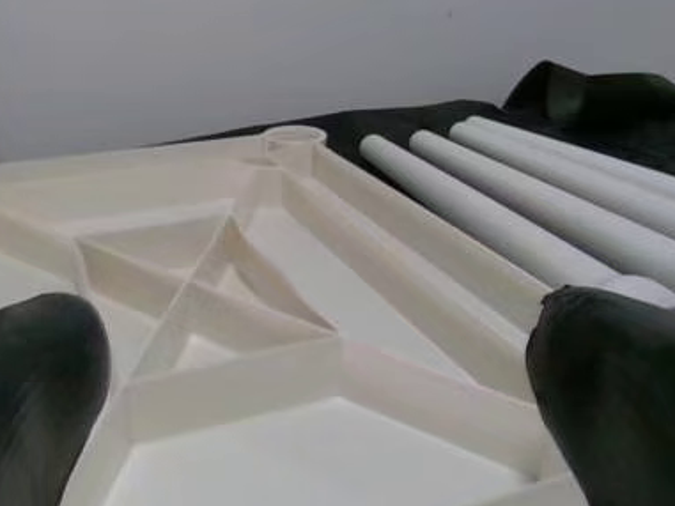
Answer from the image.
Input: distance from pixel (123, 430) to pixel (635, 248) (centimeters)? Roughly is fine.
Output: About 30 centimetres, straight-line.
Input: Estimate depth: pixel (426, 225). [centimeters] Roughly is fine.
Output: About 42 centimetres.
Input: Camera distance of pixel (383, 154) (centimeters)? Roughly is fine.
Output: 60 centimetres.
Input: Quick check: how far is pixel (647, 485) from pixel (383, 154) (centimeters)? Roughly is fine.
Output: It comes to 53 centimetres.
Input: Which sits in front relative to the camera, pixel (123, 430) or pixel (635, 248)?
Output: Should be pixel (123, 430).
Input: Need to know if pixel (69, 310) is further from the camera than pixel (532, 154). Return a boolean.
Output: false
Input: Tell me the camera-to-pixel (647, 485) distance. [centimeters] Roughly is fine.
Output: Roughly 8 centimetres from the viewpoint.
